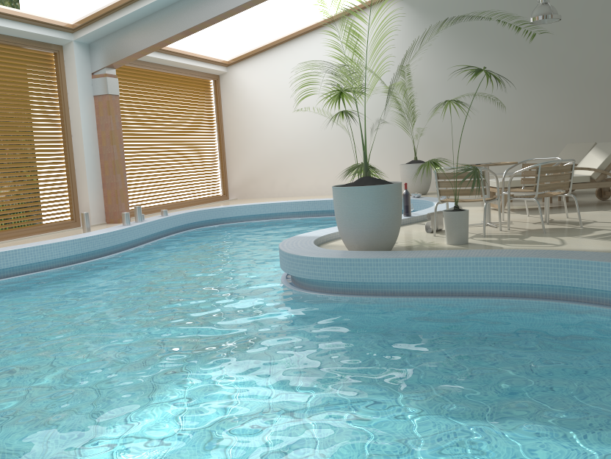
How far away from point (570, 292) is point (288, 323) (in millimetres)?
2120

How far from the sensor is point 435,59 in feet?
45.3

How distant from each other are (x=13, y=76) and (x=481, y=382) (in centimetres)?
917

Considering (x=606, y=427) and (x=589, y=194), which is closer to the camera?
(x=606, y=427)

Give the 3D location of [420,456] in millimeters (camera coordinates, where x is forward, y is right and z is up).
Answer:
(2580, 454, -894)

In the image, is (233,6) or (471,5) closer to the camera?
(233,6)

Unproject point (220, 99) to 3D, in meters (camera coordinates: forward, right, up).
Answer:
(15.72, -2.05, 3.13)

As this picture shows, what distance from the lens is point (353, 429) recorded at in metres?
2.88

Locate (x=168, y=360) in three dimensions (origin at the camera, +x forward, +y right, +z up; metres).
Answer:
(4.07, -0.85, -0.81)

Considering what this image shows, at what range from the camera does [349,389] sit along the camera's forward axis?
11.0ft

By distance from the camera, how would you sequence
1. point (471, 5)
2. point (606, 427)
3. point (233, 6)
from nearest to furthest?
point (606, 427) < point (233, 6) < point (471, 5)

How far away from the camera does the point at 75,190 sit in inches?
432

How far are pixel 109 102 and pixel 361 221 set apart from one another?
6724mm

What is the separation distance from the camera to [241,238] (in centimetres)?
1008

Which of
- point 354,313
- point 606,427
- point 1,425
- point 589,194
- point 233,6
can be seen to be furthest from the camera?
point 589,194

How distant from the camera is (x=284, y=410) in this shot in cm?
315

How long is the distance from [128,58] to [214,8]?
5.92 feet

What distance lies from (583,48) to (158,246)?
29.8ft

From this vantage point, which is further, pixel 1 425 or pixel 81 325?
pixel 81 325

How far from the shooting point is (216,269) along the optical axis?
7359 millimetres

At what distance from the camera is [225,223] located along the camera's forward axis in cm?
1258

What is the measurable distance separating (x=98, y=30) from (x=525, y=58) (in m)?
8.27

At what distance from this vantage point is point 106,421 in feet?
10.4
